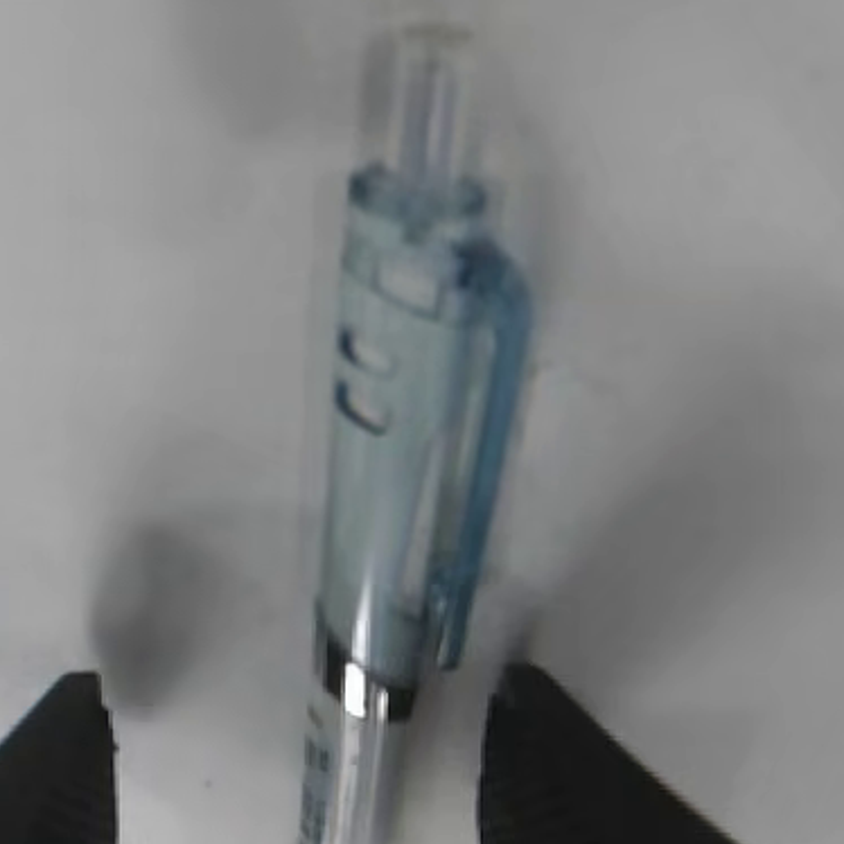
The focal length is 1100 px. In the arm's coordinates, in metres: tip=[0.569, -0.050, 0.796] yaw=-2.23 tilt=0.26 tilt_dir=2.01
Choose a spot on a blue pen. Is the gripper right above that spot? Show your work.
Blue pen: pixel (387, 693)
Spot straight below the gripper: (291, 702)
Gap right in the image ≈ 0.010 m
Gap up in the image ≈ 0.009 m
Image right, in the arm's axes = (cos(yaw), sin(yaw)) = (cos(-2.23), sin(-2.23)) = (-0.612, -0.790)
Image up, in the arm's axes = (-sin(yaw), cos(yaw)) = (0.790, -0.612)
Move = gap right · image right + gap up · image up = 0.010 · (-0.612, -0.790) + 0.009 · (0.790, -0.612) = (0.001, -0.013) m
Goal = tip + move = (0.569, -0.050) + (0.001, -0.013) = (0.570, -0.063) m
Length of the move = √(0.001² + (-0.013)²) = 0.013 m
Lined up (within 0.02 m)? 0.013 < 0.02, so yes
